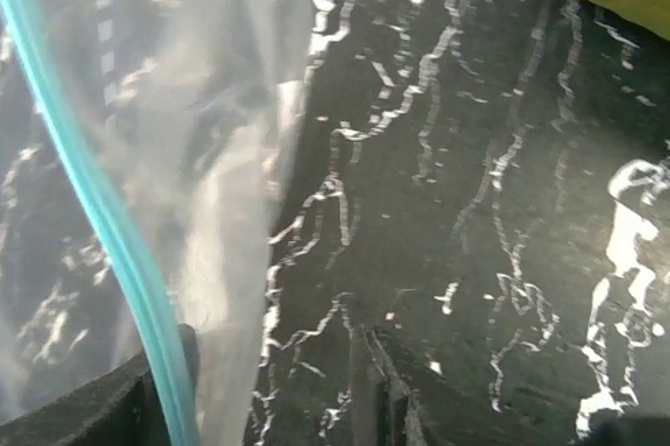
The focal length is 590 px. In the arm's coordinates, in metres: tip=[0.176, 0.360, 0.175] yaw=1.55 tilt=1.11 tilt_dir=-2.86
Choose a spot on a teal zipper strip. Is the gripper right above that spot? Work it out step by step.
Teal zipper strip: at (165, 366)
Going straight down, the gripper lands at: (447, 346)
Offset right in the picture ≈ -0.004 m
Offset up in the picture ≈ -0.007 m
Picture right, in the arm's axes = (cos(yaw), sin(yaw)) = (cos(1.55), sin(1.55)) = (0.021, 1.000)
Picture up, in the arm's axes = (-sin(yaw), cos(yaw)) = (-1.000, 0.021)
Move = offset right × picture right + offset up × picture up = -0.004 × (0.021, 1.000) + (-0.007) × (-1.000, 0.021) = (0.007, -0.004) m
Goal = tip + move = (0.176, 0.360) + (0.007, -0.004) = (0.183, 0.356) m
Distance to move = √(0.007² + (-0.004)²) = 0.008 m
Lined up (within 0.02 m)? 0.008 < 0.02, so yes
